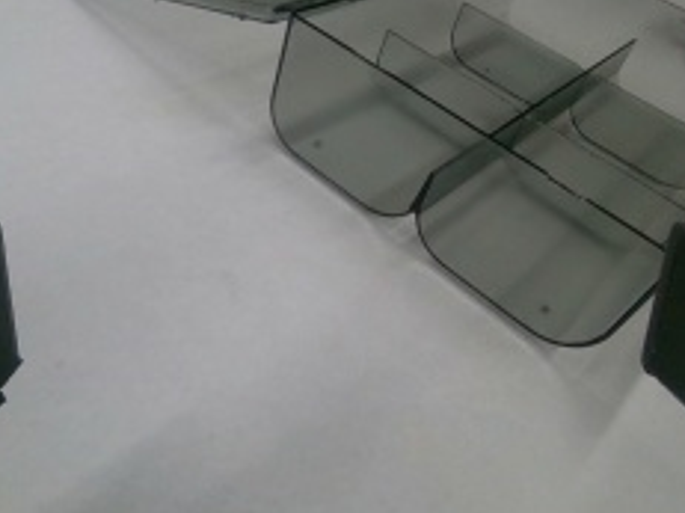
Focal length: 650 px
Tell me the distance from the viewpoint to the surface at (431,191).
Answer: 18.6 cm
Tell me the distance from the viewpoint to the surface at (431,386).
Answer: 16.6 cm
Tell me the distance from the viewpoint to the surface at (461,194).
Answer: 18.1 cm
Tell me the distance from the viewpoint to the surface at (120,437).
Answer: 13.1 cm
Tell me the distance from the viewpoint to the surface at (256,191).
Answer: 19.7 cm
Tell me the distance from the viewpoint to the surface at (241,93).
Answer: 23.1 cm
